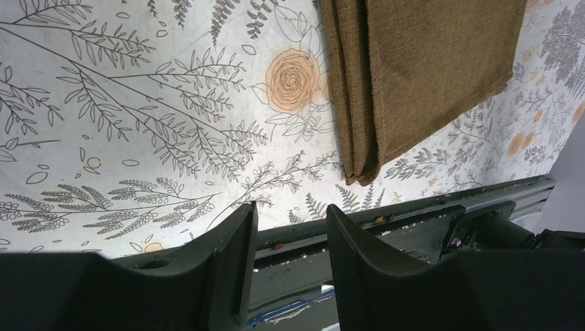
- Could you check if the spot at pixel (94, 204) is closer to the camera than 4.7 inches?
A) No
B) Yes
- A
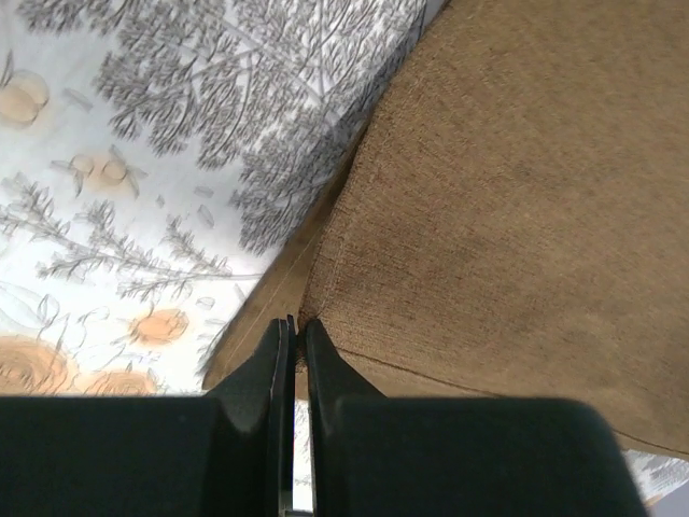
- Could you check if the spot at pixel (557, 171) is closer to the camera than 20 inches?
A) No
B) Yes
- B
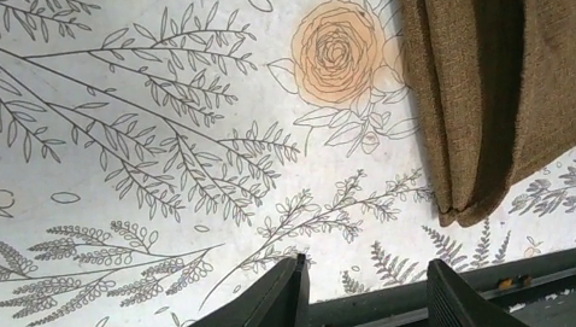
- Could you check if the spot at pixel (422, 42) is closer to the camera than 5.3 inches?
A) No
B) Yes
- A
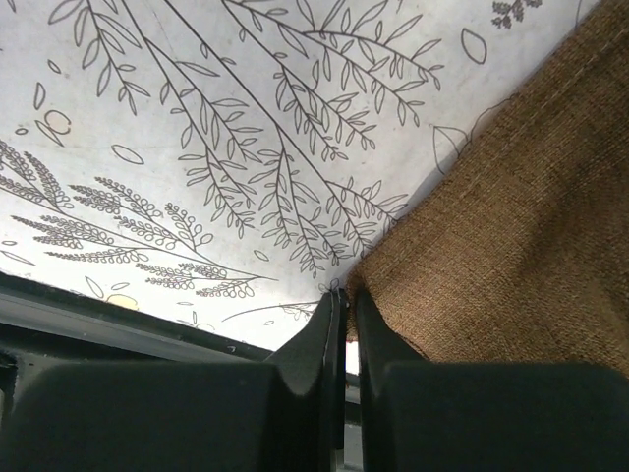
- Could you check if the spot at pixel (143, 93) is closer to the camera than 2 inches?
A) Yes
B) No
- B
